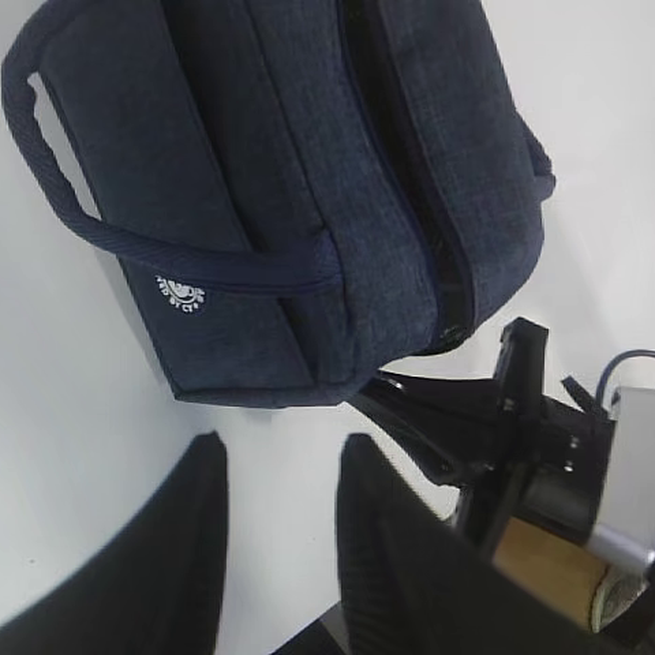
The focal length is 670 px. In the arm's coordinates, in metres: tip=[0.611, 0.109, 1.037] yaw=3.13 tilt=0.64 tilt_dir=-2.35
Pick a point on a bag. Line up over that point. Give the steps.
Bag: pixel (318, 173)
Spot straight below the gripper: (45, 405)
Gap right in the image ≈ 0.059 m
Gap up in the image ≈ 0.090 m
Image right, in the arm's axes = (cos(yaw), sin(yaw)) = (cos(3.13), sin(3.13)) = (-1.000, 0.012)
Image up, in the arm's axes = (-sin(yaw), cos(yaw)) = (-0.012, -1.000)
Move = gap right · image right + gap up · image up = 0.059 · (-1.000, 0.012) + 0.090 · (-0.012, -1.000) = (-0.060, -0.089) m
Target = tip + move = (0.611, 0.109) + (-0.060, -0.089) = (0.551, 0.020) m
Distance to move = √((-0.060)² + (-0.089)²) = 0.107 m
Lined up before the move (within 0.02 m)? 0.107 ≥ 0.02, so no
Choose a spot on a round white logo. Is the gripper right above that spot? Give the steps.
Round white logo: pixel (187, 299)
Spot straight below the gripper: (45, 405)
Gap right in the image ≈ 0.048 m
Gap up in the image ≈ 0.054 m
Image right, in the arm's axes = (cos(yaw), sin(yaw)) = (cos(3.13), sin(3.13)) = (-1.000, 0.012)
Image up, in the arm's axes = (-sin(yaw), cos(yaw)) = (-0.012, -1.000)
Move = gap right · image right + gap up · image up = 0.048 · (-1.000, 0.012) + 0.054 · (-0.012, -1.000) = (-0.049, -0.053) m
Target = tip + move = (0.611, 0.109) + (-0.049, -0.053) = (0.562, 0.056) m
Distance to move = √((-0.049)² + (-0.053)²) = 0.072 m
Lined up (within 0.02 m)? 0.072 ≥ 0.02, so no
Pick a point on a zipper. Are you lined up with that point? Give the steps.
Zipper: pixel (373, 67)
Spot straight below the gripper: (45, 405)
Gap right in the image ≈ 0.089 m
Gap up in the image ≈ 0.138 m
Image right, in the arm's axes = (cos(yaw), sin(yaw)) = (cos(3.13), sin(3.13)) = (-1.000, 0.012)
Image up, in the arm's axes = (-sin(yaw), cos(yaw)) = (-0.012, -1.000)
Move = gap right · image right + gap up · image up = 0.089 · (-1.000, 0.012) + 0.138 · (-0.012, -1.000) = (-0.091, -0.137) m
Target = tip + move = (0.611, 0.109) + (-0.091, -0.137) = (0.520, -0.028) m
Distance to move = √((-0.091)² + (-0.137)²) = 0.164 m
Lined up (within 0.02 m)? 0.164 ≥ 0.02, so no
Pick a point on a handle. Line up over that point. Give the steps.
Handle: pixel (303, 269)
Spot straight below the gripper: (45, 405)
Gap right in the image ≈ 0.056 m
Gap up in the image ≈ 0.058 m
Image right, in the arm's axes = (cos(yaw), sin(yaw)) = (cos(3.13), sin(3.13)) = (-1.000, 0.012)
Image up, in the arm's axes = (-sin(yaw), cos(yaw)) = (-0.012, -1.000)
Move = gap right · image right + gap up · image up = 0.056 · (-1.000, 0.012) + 0.058 · (-0.012, -1.000) = (-0.057, -0.057) m
Target = tip + move = (0.611, 0.109) + (-0.057, -0.057) = (0.554, 0.052) m
Distance to move = √((-0.057)² + (-0.057)²) = 0.081 m
Lined up before the move (within 0.02 m)? 0.081 ≥ 0.02, so no
